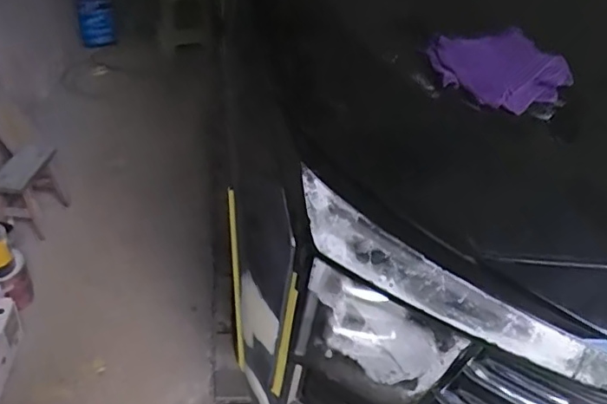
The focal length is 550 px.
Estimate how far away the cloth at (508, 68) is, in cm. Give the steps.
Opposite edges: (429, 42), (560, 104)
True size ≈ 21.3 cm
Apparent size = √((560 − 429)² + (104 − 42)²) = 145 px
Distance from the camera = focal length × true size ÷ apparent size = 550 × 21.3 ÷ 145 = 80.8 cm
